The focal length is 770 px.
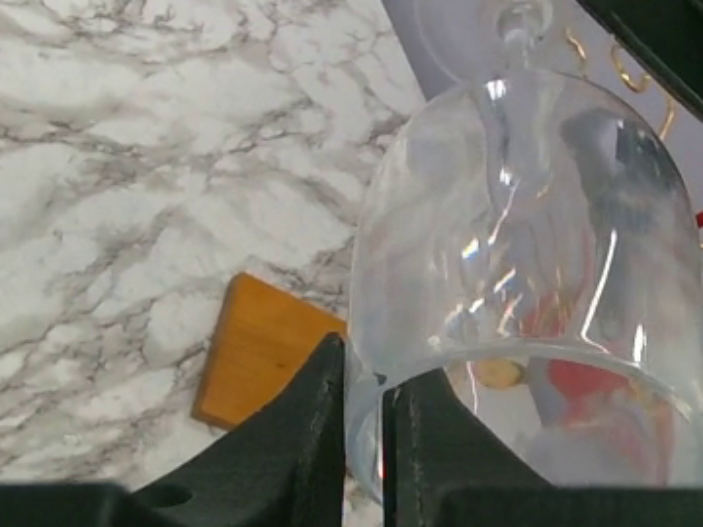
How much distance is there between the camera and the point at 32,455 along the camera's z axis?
19.40 inches

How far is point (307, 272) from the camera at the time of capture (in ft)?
2.225

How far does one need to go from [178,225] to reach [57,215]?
9.2 centimetres

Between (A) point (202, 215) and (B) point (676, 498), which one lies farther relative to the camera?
(A) point (202, 215)

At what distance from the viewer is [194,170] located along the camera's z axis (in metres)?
0.648

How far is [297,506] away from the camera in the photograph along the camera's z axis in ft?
0.231

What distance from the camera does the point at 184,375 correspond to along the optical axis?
22.55 inches

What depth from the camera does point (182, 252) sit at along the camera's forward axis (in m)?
0.612

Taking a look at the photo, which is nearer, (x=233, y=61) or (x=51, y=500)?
(x=51, y=500)

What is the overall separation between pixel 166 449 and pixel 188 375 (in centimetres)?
5.7

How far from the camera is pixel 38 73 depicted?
59.8 cm

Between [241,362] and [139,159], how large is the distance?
0.183m

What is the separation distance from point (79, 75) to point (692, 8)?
505mm

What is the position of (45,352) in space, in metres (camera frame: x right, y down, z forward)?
(-0.201, 0.059, 0.521)

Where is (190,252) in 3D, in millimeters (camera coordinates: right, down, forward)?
(-126, -9, 616)

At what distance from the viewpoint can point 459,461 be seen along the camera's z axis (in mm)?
83

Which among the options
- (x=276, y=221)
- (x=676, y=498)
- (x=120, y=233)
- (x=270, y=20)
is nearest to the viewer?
(x=676, y=498)

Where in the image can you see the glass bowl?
[530,262]
